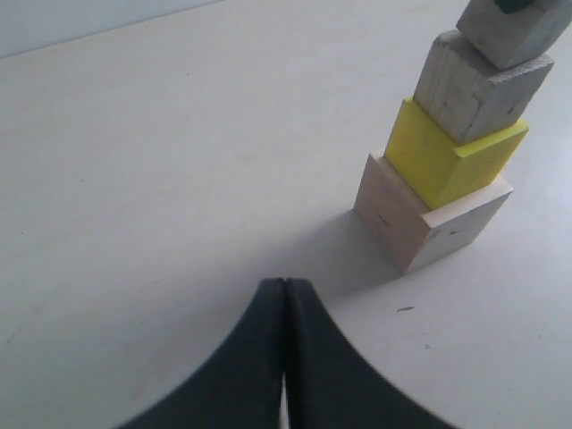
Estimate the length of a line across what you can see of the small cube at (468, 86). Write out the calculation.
Actual span ≈ 6.6 cm
Edges: (422, 69), (525, 108)
Span in the image = √((525 − 422)² + (108 − 69)²) = 110 px
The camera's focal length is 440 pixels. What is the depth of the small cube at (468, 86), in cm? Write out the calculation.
Depth = focal length × actual span / span in the image = 440 × 6.6 / 110 = 26.4 cm
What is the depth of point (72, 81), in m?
0.51
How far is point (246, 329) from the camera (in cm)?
8.8
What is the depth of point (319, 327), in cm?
9.0
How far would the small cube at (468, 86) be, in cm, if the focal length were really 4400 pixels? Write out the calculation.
Depth = focal length × actual span / span in the image = 4400 × 6.6 / 110 = 264.0 cm
